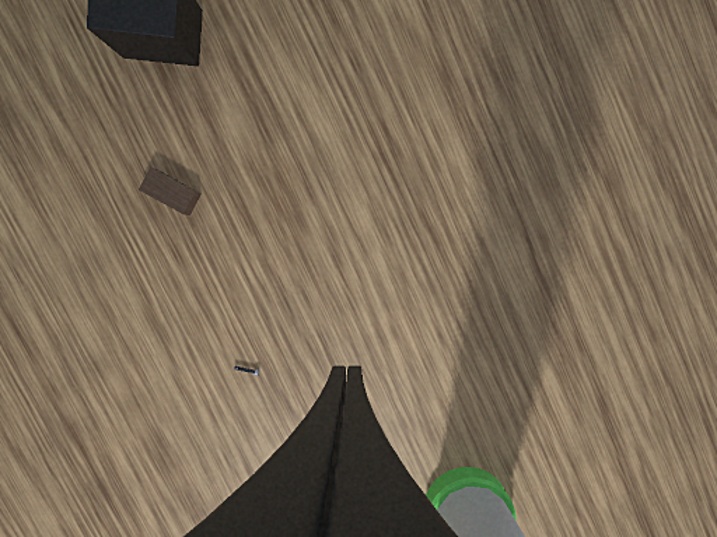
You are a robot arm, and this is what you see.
Query: So is the point at (419, 379) further from the camera than 70 centimetres, would you say?
Result: No.
Query: Where along the depth axis is the box seen at (149, 28), counting from the camera? I need it in cm.
Result: Approximately 28.1 centimetres.
Query: Looking at this photo, what's the depth of the block seen at (170, 192)? I need it in cm.
Result: Approximately 32.2 centimetres.
Query: Give me the direct distance from the block seen at (170, 192) to the box seen at (149, 28). I need it in cm.
Result: Approximately 13.1 centimetres.
Query: What's the range from the camera to the point at (605, 441)? I need it in cm.
Result: Approximately 36.2 centimetres.
